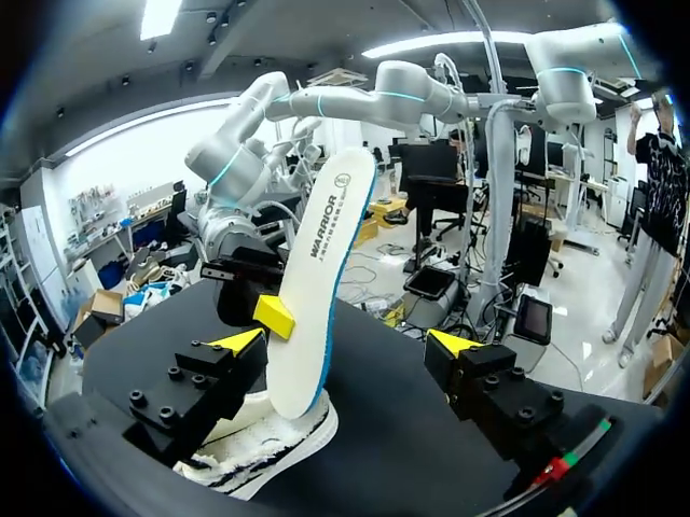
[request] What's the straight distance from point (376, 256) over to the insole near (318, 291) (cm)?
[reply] 203 cm
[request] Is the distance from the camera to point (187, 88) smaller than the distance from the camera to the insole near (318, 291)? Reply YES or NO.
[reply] NO
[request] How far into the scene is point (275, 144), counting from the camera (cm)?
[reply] 126 cm
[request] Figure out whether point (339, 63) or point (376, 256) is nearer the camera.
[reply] Point (376, 256)
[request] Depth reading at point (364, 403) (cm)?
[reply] 24 cm
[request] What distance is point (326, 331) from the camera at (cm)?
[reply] 15 cm
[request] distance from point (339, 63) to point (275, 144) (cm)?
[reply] 425 cm
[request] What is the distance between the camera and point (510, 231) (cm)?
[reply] 115 cm
